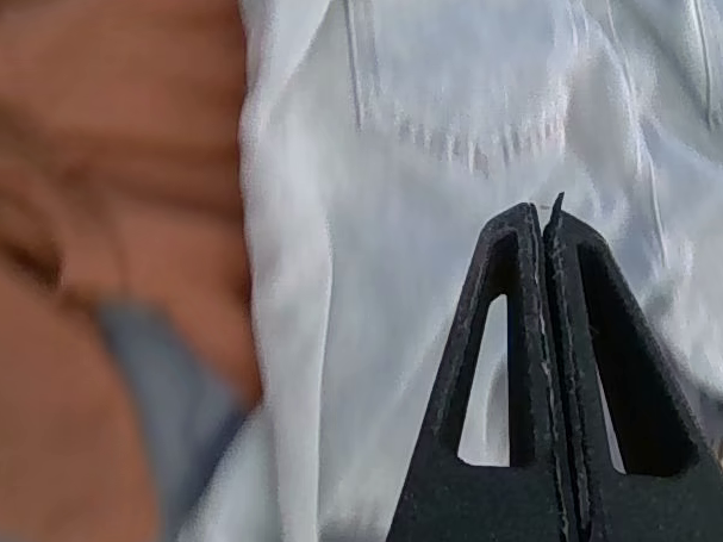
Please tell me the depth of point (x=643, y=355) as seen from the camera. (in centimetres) 9.4
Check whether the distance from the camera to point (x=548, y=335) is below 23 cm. yes
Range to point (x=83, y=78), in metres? 0.376
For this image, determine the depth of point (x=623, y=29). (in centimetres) 50.1
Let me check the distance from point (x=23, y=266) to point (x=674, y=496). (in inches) 13.2
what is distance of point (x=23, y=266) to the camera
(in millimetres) 359
